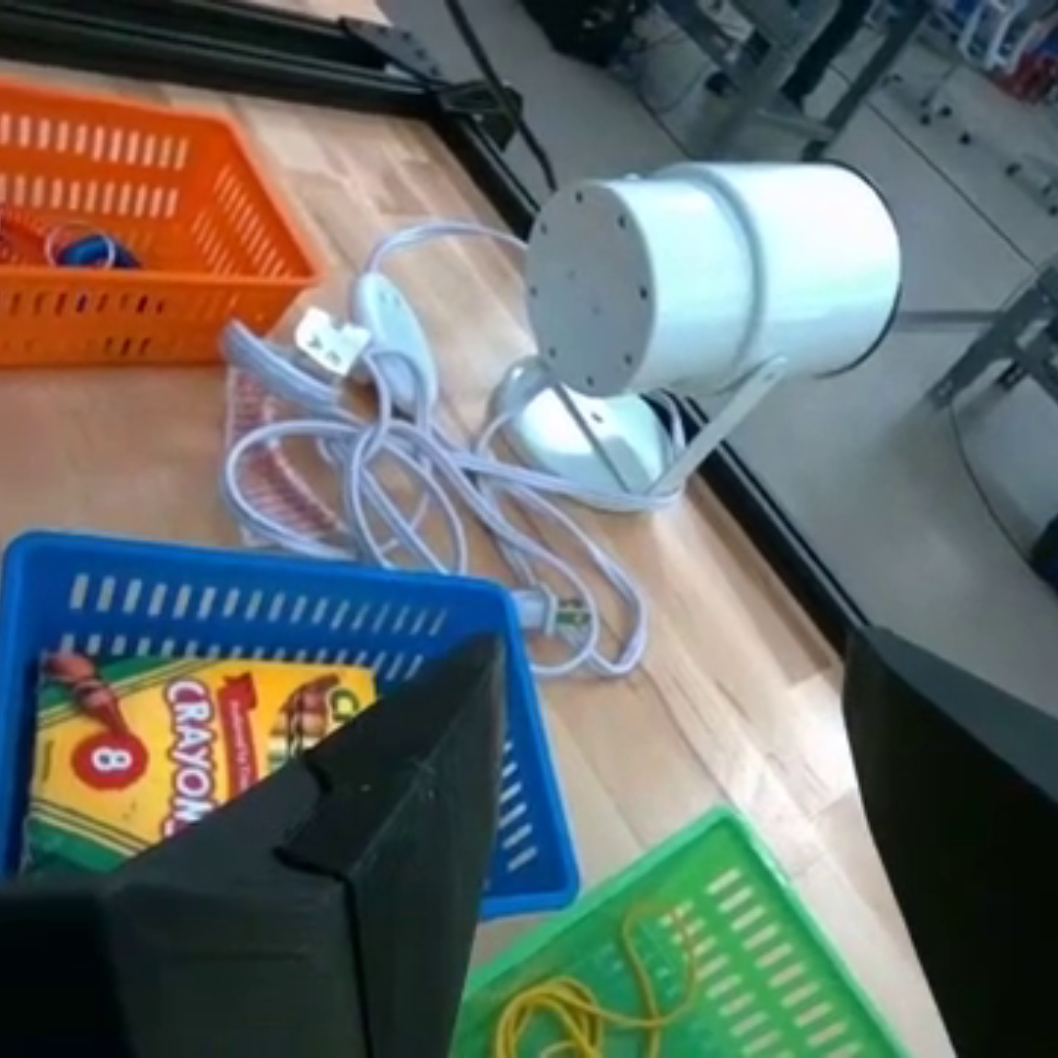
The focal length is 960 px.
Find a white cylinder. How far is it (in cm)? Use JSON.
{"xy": [712, 265], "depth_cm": 38.6}
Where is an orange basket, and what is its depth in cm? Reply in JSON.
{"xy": [136, 171], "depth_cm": 42.0}
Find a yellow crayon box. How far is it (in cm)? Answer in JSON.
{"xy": [163, 730], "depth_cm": 26.4}
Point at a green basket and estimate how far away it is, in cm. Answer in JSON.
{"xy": [783, 1003], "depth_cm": 31.7}
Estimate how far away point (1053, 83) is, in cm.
487.3
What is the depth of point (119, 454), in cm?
35.7
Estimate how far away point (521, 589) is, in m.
0.415
